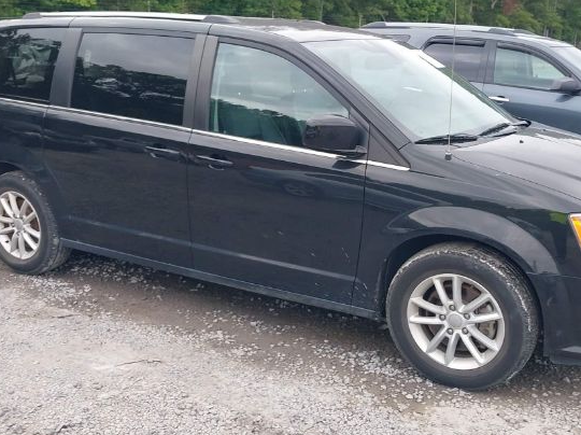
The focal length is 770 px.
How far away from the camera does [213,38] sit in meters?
4.75

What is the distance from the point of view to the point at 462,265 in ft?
12.5

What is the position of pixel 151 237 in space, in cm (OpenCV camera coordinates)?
(-89, 13, 496)

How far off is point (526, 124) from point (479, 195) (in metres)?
1.45

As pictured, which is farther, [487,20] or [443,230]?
[487,20]

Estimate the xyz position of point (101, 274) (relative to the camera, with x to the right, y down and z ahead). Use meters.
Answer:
(-1.41, 0.42, 5.80)

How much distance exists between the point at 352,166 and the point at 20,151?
2.63m

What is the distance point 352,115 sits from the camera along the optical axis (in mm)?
4193

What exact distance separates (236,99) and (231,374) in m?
1.62

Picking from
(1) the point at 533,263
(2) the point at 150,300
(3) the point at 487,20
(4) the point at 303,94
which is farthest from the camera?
(3) the point at 487,20

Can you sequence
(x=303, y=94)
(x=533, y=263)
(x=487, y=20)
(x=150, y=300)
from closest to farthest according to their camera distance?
(x=533, y=263)
(x=303, y=94)
(x=150, y=300)
(x=487, y=20)

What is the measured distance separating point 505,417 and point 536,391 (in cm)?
37

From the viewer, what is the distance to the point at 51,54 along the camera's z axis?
5.45 meters

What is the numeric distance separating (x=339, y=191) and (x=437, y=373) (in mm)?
1090

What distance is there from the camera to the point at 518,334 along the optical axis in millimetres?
3722

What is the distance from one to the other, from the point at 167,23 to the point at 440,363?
2764mm

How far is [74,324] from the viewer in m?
4.82

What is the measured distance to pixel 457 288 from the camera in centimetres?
387

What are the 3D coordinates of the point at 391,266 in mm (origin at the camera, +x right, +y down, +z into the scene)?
(546, 265, 4152)

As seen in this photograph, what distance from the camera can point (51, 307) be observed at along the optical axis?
5.11 m

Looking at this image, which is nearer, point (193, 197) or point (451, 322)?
point (451, 322)

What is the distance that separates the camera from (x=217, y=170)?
4.57 m
